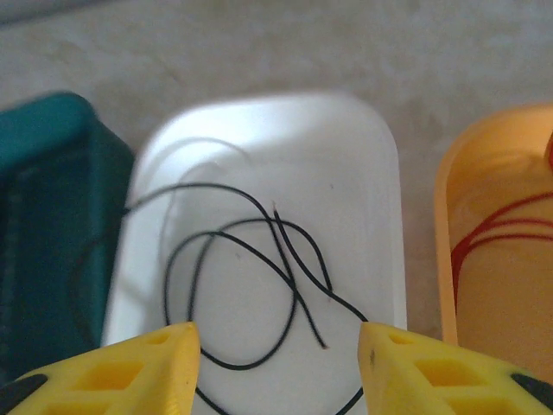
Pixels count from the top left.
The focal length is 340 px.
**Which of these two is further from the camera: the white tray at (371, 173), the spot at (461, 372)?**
My answer is the white tray at (371, 173).

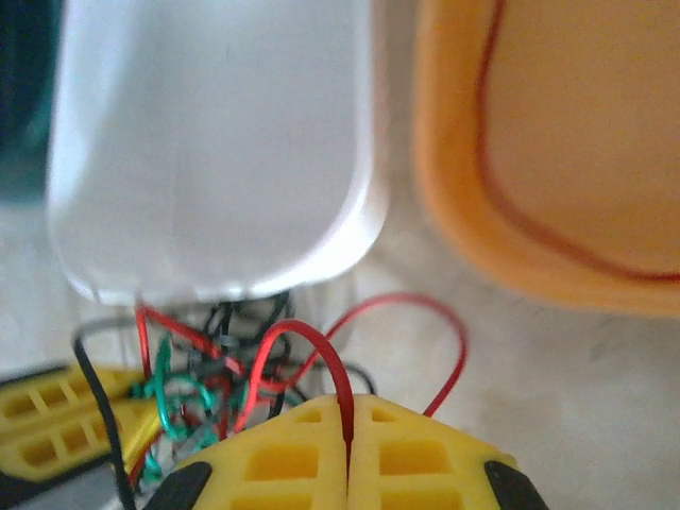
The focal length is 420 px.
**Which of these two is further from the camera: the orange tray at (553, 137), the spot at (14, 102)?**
My answer is the spot at (14, 102).

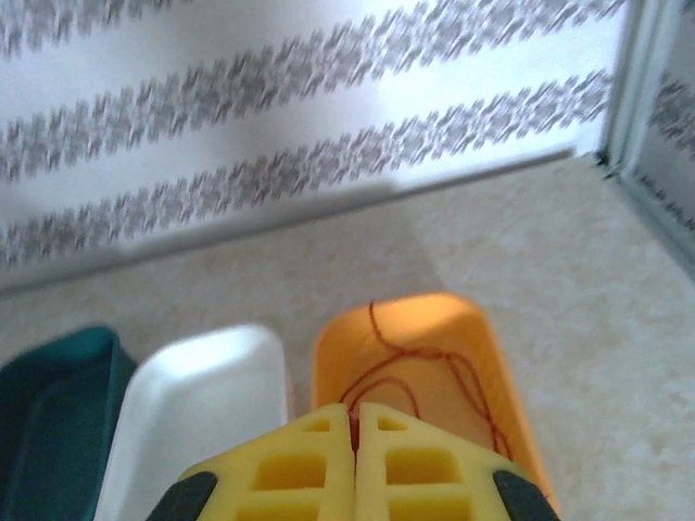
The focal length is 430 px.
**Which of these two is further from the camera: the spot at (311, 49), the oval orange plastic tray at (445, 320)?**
My answer is the spot at (311, 49).

